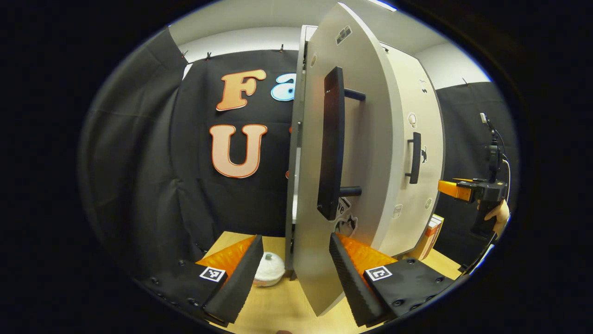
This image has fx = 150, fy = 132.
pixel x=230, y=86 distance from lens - 68.9 centimeters
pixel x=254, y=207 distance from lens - 77.7 centimeters
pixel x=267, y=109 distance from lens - 71.8 centimeters
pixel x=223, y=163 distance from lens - 72.8 centimeters
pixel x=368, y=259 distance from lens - 8.2 centimeters
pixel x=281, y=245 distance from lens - 67.1 centimeters
